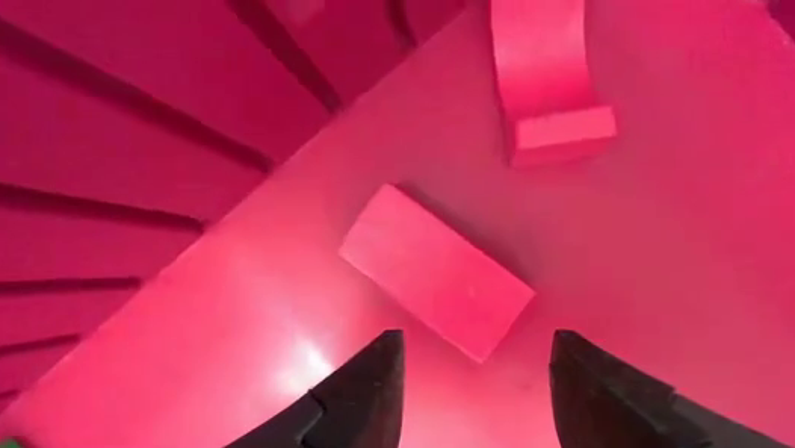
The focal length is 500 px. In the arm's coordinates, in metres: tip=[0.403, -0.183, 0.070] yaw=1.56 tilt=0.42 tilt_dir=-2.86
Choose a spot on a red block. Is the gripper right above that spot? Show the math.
Red block: at (436, 271)
Where the gripper would land: (491, 338)
Error right in the picture ≈ -0.018 m
Error up in the picture ≈ 0.021 m
Picture right, in the arm's axes = (cos(yaw), sin(yaw)) = (cos(1.56), sin(1.56)) = (0.011, 1.000)
Picture up, in the arm's axes = (-sin(yaw), cos(yaw)) = (-1.000, 0.011)
Move = error right × picture right + error up × picture up = -0.018 × (0.011, 1.000) + 0.021 × (-1.000, 0.011) = (-0.021, -0.018) m
New position = tip + move = (0.403, -0.183) + (-0.021, -0.018) = (0.382, -0.201) m
Distance to move = √((-0.021)² + (-0.018)²) = 0.028 m
Lined up (within 0.02 m)? 0.028 ≥ 0.02, so no
